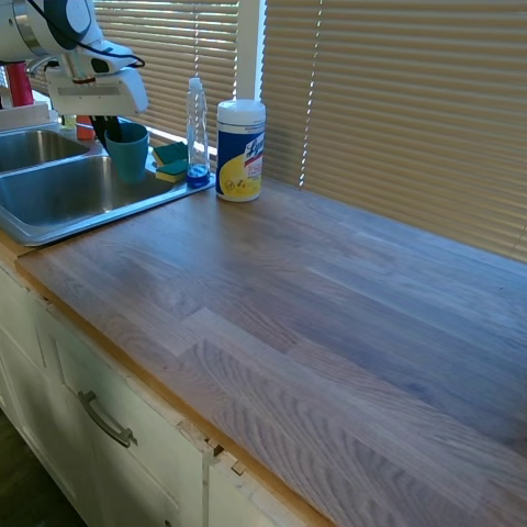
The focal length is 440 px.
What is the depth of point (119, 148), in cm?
87.3
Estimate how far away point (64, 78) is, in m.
0.789
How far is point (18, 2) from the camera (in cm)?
60.4
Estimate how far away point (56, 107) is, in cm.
84.3
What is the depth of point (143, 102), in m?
0.774
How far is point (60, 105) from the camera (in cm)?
83.7
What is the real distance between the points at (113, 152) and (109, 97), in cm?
11.9
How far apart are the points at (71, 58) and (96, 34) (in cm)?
5.7
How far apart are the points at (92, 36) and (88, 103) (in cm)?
12.0
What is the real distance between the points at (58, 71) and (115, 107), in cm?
12.9
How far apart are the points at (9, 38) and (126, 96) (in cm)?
19.6
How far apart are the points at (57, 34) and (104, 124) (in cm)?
21.9
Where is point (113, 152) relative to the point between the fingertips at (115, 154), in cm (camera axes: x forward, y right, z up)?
-1.7, -0.1, 0.0
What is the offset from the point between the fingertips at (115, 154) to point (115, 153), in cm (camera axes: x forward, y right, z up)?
-1.7, 0.4, -0.2
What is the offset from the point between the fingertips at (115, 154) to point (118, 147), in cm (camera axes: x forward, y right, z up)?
-1.6, 0.8, 0.9
